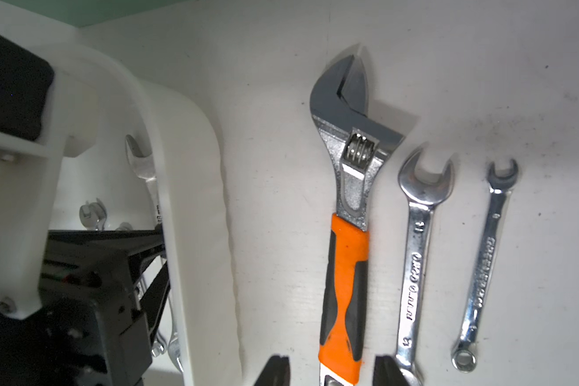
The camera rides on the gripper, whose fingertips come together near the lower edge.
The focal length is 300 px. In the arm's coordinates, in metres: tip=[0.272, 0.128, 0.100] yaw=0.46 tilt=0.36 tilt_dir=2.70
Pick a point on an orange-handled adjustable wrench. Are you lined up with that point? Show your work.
Orange-handled adjustable wrench: pixel (347, 270)
Going straight down, the gripper lands at: (357, 269)
Gap right in the picture ≈ -0.006 m
Gap up in the picture ≈ 0.000 m
Picture right, in the arm's axes = (cos(yaw), sin(yaw)) = (cos(0.46), sin(0.46)) = (0.896, 0.444)
Picture up, in the arm's axes = (-sin(yaw), cos(yaw)) = (-0.444, 0.896)
Move = gap right × picture right + gap up × picture up = -0.006 × (0.896, 0.444) + 0.000 × (-0.444, 0.896) = (-0.005, -0.003) m
New position = tip + move = (0.272, 0.128) + (-0.005, -0.003) = (0.267, 0.125) m
Length of the move = √((-0.005)² + (-0.003)²) = 0.006 m
Lined up (within 0.02 m)? 0.006 < 0.02, so yes
